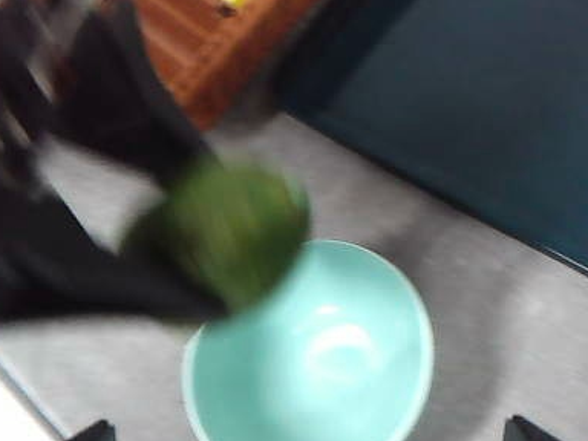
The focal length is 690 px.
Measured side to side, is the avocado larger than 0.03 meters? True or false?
True

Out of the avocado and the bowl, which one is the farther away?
bowl

